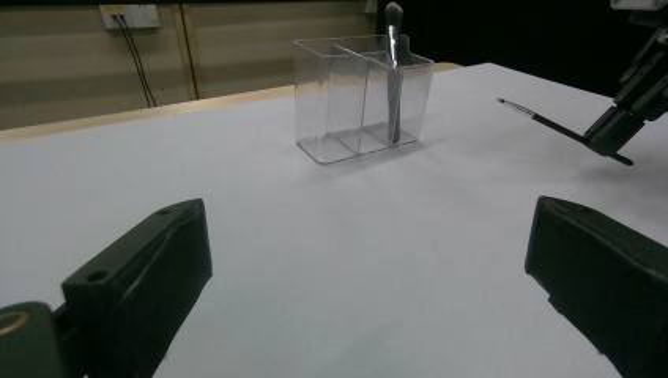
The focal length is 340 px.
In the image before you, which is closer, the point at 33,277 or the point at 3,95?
the point at 33,277

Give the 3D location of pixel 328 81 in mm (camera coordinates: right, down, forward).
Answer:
(-5, -88, 279)

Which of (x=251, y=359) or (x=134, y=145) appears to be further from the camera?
(x=134, y=145)

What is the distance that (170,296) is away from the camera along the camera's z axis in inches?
2.82

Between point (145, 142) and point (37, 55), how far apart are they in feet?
3.68

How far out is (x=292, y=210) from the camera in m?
0.27

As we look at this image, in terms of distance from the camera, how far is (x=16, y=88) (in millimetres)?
1091

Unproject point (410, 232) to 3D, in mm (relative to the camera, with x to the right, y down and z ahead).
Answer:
(56, 32, 254)

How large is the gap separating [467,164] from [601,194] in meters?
0.12

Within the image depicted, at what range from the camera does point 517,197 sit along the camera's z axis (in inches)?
11.73

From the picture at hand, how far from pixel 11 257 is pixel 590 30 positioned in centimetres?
123.5

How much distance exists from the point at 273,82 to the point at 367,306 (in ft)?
5.16

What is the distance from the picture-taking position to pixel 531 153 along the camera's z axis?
0.37m

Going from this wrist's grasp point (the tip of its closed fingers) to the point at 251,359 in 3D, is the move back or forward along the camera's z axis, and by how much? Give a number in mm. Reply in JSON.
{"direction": "forward", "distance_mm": 55}

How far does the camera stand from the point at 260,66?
155.6 cm

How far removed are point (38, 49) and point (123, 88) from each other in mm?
251

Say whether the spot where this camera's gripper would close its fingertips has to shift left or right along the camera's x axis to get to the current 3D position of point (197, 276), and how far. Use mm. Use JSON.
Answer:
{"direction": "left", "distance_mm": 43}

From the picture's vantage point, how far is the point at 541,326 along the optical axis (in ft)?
0.64

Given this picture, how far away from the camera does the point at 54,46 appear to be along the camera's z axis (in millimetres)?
1095

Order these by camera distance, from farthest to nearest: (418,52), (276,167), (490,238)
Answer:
1. (418,52)
2. (276,167)
3. (490,238)

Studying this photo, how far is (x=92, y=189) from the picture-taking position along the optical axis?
0.28 m

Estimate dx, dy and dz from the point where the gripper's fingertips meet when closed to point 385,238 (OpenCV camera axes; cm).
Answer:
(2.7, 2.8, 13.3)

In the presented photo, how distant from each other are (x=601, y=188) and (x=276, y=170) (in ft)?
1.00

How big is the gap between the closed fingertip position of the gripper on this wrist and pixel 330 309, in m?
0.10

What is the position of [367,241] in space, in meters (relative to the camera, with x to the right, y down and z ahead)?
(0.024, 0.037, 0.243)

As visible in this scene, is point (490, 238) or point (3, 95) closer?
point (490, 238)

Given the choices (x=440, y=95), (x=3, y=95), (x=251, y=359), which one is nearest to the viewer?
(x=251, y=359)
